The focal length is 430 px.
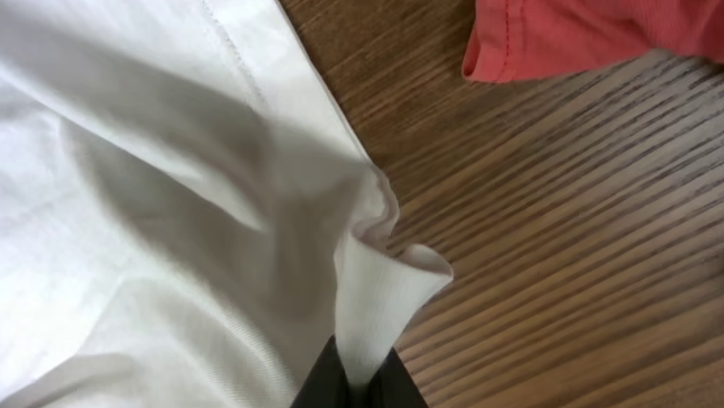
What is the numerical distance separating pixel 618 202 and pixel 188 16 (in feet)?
0.533

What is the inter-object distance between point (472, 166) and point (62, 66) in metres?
0.144

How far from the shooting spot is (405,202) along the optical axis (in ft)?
0.523

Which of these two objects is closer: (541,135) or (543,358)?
(541,135)

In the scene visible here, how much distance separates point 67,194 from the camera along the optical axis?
0.524 ft

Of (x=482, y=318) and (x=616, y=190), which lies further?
(x=482, y=318)

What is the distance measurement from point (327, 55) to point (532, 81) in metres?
0.069

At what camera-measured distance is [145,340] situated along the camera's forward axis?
0.186 meters

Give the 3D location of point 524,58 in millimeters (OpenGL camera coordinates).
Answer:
(50, 44, -128)

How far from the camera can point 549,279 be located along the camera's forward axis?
17.0cm

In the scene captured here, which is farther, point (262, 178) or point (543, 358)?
point (543, 358)

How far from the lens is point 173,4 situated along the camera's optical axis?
13.2cm

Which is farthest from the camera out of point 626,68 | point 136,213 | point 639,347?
point 639,347

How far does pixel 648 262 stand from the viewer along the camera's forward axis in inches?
6.50

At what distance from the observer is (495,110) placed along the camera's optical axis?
0.144m

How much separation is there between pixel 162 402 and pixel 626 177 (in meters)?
0.224

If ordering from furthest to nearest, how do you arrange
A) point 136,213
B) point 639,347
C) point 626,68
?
point 639,347 → point 136,213 → point 626,68

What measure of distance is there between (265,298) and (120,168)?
74 mm

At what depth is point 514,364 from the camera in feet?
0.622

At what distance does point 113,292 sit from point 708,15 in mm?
222

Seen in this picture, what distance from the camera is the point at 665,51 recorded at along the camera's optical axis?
13.4 centimetres

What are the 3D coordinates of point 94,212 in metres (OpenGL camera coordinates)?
(-0.101, -0.003, -0.161)

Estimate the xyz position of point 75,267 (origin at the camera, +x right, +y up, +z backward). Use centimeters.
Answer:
(-11.8, -2.6, -17.4)
